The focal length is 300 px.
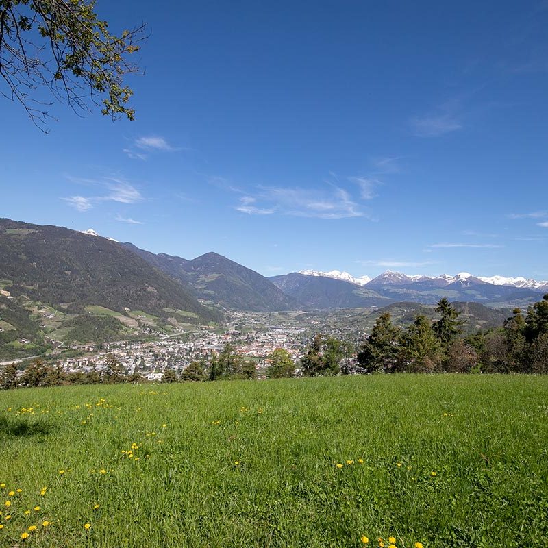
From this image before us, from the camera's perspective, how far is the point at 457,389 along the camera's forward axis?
1053cm

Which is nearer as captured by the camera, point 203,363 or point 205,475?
point 205,475

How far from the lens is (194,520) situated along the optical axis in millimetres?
3664

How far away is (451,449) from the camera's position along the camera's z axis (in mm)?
5141

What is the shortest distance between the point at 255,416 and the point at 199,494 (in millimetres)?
3530

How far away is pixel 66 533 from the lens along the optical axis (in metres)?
3.56

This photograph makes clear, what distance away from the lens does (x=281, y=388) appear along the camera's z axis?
12469mm

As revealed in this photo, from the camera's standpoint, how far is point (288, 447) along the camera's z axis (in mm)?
5465

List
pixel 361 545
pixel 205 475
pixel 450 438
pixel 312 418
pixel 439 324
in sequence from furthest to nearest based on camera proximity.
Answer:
pixel 439 324
pixel 312 418
pixel 450 438
pixel 205 475
pixel 361 545

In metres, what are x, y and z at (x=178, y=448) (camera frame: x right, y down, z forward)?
(-1.81, 3.30, 5.77)

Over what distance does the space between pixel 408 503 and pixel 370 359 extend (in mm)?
39269

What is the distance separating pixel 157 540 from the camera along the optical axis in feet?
11.0

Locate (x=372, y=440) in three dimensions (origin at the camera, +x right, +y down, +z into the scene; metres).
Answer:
(1.82, 3.06, 5.61)

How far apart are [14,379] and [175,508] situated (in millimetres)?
41989

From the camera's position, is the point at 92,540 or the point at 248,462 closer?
the point at 92,540

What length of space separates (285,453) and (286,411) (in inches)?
109

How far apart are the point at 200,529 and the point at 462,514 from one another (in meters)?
3.06

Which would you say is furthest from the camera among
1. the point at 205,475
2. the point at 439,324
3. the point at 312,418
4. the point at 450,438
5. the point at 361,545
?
the point at 439,324

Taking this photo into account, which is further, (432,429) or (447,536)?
(432,429)

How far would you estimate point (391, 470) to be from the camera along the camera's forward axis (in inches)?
181

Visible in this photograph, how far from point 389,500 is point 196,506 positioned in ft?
8.15

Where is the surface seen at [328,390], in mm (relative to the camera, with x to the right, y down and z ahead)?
(2044, 4358, 11438)

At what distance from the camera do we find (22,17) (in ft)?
16.3
